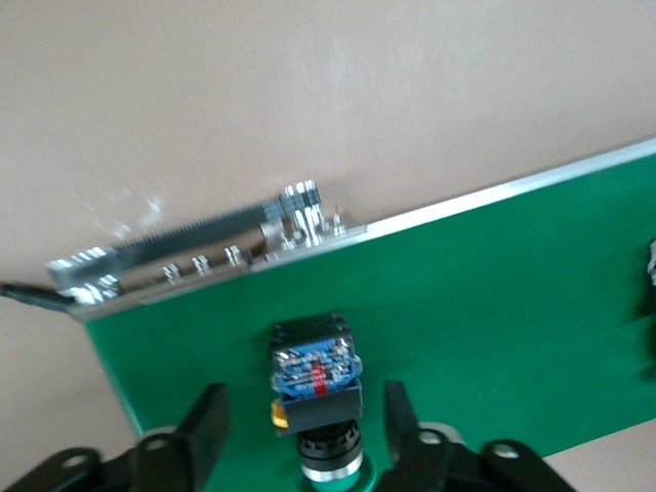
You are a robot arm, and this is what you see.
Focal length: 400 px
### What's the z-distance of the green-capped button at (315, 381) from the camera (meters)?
roughly 0.165 m

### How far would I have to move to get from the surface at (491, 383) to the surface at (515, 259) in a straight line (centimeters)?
roughly 6.5 cm

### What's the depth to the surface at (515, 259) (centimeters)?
roughly 19.1 cm

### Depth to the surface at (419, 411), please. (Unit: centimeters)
roughly 20.1 cm

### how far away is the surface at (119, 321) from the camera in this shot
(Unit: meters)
roughly 0.174 m

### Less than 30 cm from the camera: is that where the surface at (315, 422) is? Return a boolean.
true

